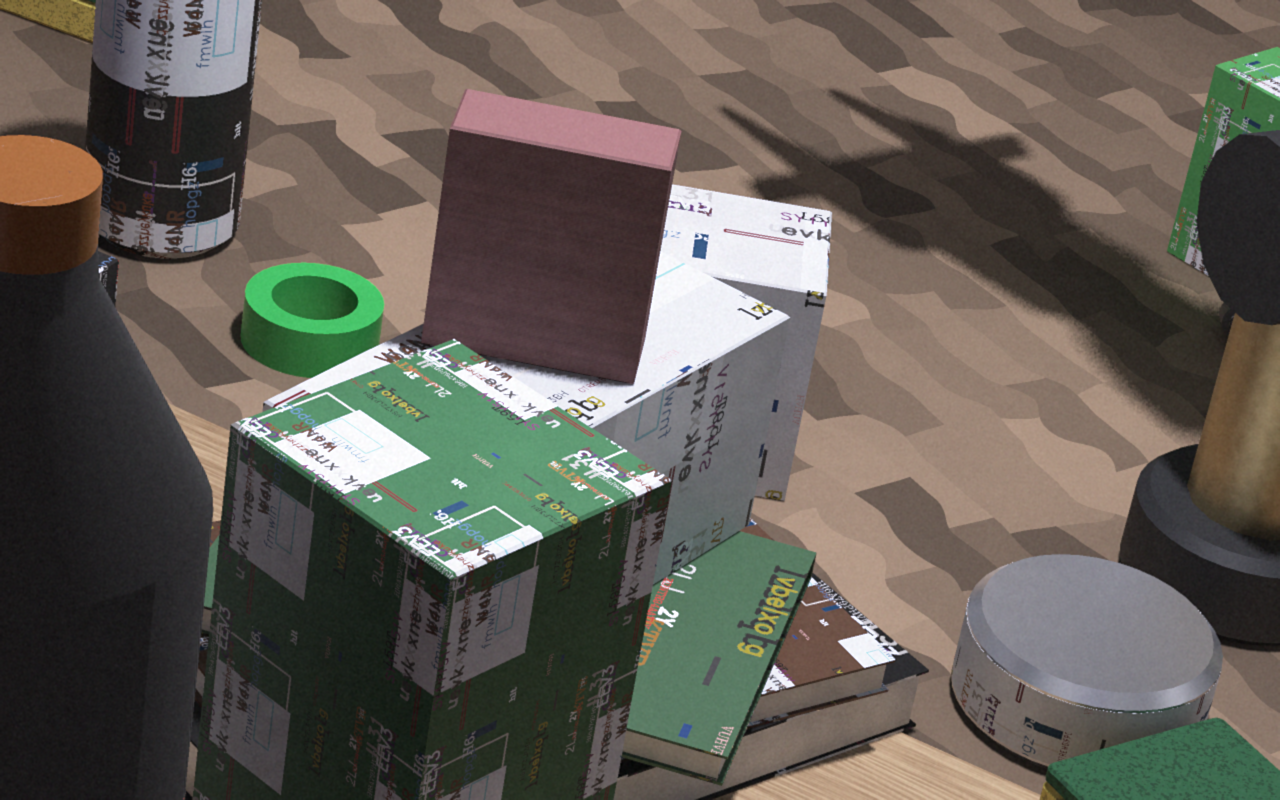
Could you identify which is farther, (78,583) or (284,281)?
(284,281)

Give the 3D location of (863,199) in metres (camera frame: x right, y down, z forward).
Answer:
(0.093, -0.084, 1.418)

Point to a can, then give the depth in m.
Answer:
[1081,657], 1.090 m

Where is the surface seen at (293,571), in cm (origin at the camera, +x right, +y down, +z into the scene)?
(-8.2, 4.1, 80.5)

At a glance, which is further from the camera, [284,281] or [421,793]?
[284,281]

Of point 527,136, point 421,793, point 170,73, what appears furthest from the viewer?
point 170,73

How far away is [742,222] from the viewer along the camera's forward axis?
1199 mm

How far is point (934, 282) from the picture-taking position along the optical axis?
1.36 metres

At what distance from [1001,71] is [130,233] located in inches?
17.88

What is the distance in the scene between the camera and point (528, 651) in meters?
0.80

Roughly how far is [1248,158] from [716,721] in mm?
270

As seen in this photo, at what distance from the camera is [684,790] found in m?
1.04

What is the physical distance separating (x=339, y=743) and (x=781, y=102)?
71.8 centimetres

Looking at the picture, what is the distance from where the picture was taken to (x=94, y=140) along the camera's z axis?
50.09 inches

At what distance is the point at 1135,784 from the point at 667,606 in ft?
0.51

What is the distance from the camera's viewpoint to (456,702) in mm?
789

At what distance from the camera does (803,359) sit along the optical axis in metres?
1.18

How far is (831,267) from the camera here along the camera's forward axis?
1.36 meters
